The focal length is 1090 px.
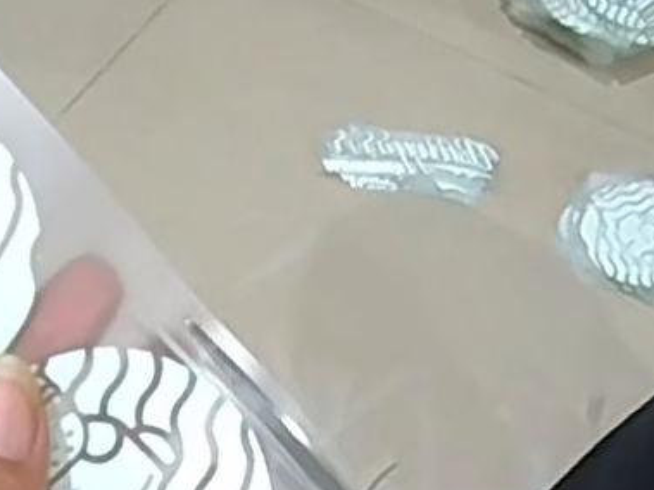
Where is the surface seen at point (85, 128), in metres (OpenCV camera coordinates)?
(-0.161, -0.077, 0.716)

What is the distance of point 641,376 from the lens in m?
0.648

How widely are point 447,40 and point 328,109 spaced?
0.337ft

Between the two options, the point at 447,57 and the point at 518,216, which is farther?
the point at 447,57

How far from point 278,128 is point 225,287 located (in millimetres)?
141

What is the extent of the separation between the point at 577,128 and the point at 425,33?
5.04 inches

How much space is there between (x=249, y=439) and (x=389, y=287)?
44.5cm

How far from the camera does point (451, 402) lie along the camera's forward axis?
63.6cm

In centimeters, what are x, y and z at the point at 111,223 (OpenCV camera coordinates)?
(-4.6, -0.5, 23.0)

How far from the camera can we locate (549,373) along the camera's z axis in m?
0.649

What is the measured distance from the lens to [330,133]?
28.98 inches

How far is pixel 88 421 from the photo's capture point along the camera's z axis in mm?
224

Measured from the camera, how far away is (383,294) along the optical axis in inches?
26.22

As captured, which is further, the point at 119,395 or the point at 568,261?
the point at 568,261

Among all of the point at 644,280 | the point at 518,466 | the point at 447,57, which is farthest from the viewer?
the point at 447,57

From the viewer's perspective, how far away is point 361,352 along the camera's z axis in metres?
0.644

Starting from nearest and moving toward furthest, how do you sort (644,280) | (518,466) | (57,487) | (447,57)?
(57,487) < (518,466) < (644,280) < (447,57)

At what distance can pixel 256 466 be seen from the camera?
0.227 meters

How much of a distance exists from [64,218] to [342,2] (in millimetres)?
600

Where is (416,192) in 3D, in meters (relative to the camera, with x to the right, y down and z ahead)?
(0.058, -0.034, 0.706)

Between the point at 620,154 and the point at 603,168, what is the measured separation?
0.017 m

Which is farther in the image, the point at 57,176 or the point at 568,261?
the point at 568,261

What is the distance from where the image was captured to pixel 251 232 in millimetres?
690
